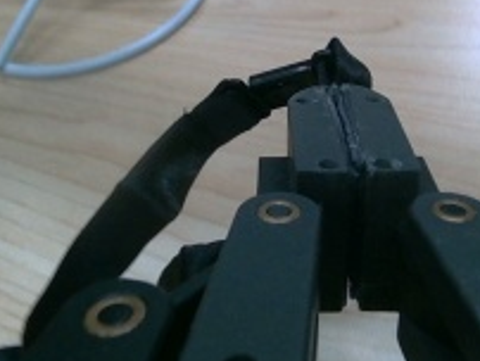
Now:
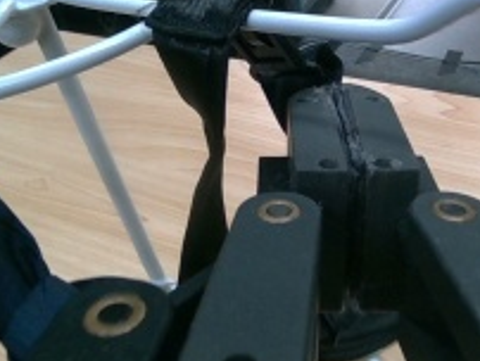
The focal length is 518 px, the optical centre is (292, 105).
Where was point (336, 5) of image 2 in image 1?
out of view
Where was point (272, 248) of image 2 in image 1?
on the gripper
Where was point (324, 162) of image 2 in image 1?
on the gripper
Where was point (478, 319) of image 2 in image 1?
on the gripper
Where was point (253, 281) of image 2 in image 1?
on the gripper
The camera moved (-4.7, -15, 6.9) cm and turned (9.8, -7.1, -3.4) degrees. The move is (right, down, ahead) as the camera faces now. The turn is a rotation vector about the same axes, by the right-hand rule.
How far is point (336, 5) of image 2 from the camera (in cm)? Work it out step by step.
Match in image 1: out of view, so can't triangulate
Estimated depth ≈ 197.6 cm
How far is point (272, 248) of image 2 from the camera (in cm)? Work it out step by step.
Match in image 1: it moves with the camera, so can't triangulate
Estimated depth ≈ 6.5 cm
